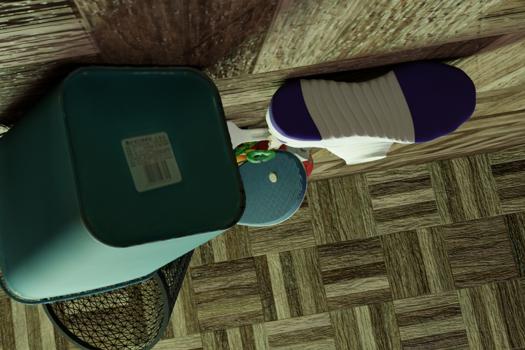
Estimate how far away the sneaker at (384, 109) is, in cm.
64.8
